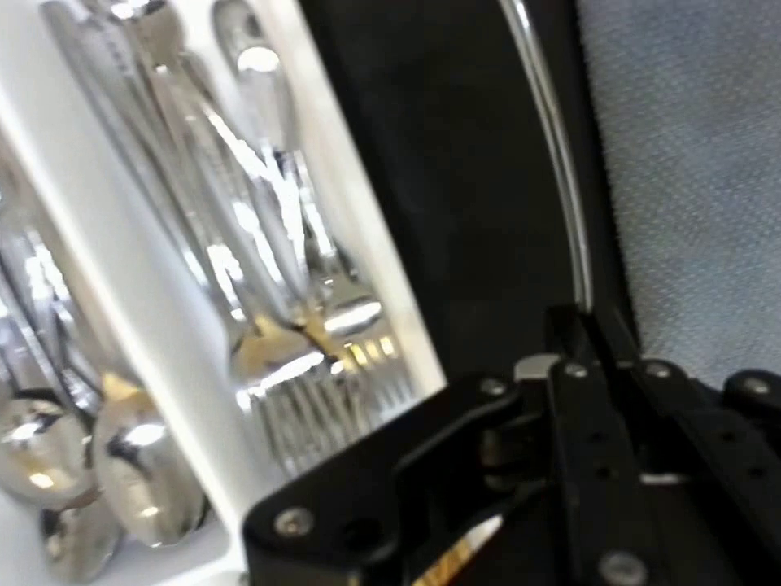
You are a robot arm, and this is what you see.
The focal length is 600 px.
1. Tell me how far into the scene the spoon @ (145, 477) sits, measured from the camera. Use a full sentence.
The camera is separated from the spoon @ (145, 477) by 24.0 centimetres.
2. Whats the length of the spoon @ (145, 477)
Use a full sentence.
Along its longest axis, the spoon @ (145, 477) measures 6.4 centimetres.
